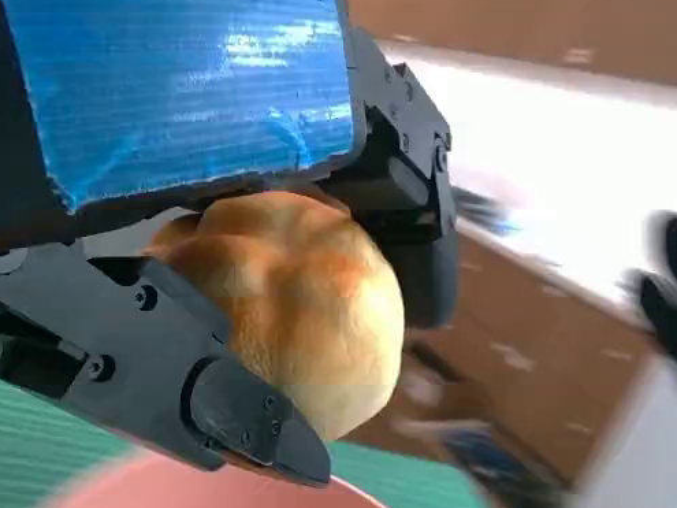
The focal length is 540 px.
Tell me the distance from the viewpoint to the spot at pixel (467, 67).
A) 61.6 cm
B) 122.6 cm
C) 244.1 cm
C) 244.1 cm
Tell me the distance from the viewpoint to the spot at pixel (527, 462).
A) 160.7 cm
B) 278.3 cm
A) 160.7 cm
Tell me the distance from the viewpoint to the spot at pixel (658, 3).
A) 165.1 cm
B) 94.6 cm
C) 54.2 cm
A) 165.1 cm
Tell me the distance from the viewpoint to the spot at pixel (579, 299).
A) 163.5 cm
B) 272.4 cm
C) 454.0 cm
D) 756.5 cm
A) 163.5 cm
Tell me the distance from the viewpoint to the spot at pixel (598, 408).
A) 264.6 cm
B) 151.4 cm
B) 151.4 cm
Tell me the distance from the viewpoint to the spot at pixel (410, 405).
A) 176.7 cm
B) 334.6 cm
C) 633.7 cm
A) 176.7 cm
